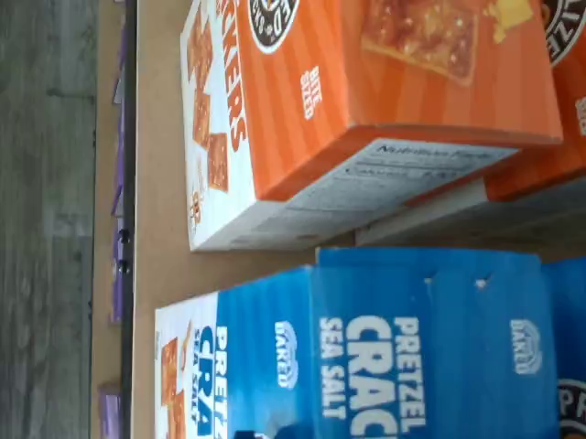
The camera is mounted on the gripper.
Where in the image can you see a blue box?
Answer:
[404, 347]
